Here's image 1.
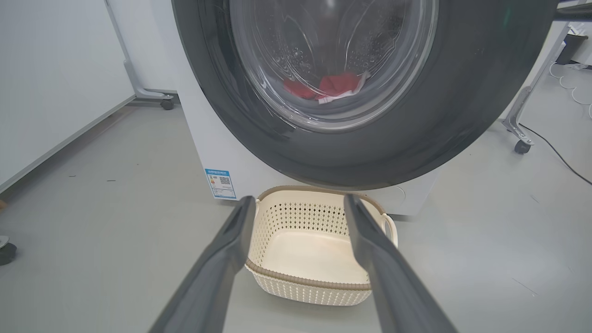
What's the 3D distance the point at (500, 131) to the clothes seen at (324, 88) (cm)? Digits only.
106.0

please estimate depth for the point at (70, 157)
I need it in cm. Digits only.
81.6

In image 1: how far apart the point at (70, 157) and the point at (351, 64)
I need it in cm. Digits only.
103.2

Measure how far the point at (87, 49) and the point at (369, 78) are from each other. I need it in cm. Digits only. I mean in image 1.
105.1

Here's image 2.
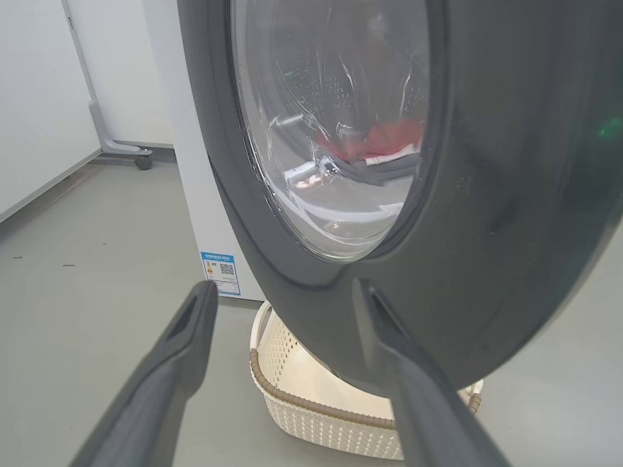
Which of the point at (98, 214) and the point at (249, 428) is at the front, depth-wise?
point at (249, 428)

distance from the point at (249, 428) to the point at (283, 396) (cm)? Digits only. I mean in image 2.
16.2

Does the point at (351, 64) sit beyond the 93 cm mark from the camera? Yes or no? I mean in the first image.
no

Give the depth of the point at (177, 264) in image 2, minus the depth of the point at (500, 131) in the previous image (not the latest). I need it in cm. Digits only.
-23.9

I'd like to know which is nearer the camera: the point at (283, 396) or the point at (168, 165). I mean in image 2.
point at (283, 396)

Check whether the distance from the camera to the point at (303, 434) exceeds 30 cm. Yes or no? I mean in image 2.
yes

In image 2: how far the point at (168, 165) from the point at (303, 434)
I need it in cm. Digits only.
106.2

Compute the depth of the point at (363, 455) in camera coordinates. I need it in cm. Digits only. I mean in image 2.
47.1

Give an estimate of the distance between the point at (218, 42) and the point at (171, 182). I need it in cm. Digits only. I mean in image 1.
51.0

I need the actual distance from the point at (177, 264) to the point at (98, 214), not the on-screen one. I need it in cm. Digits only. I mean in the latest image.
36.7

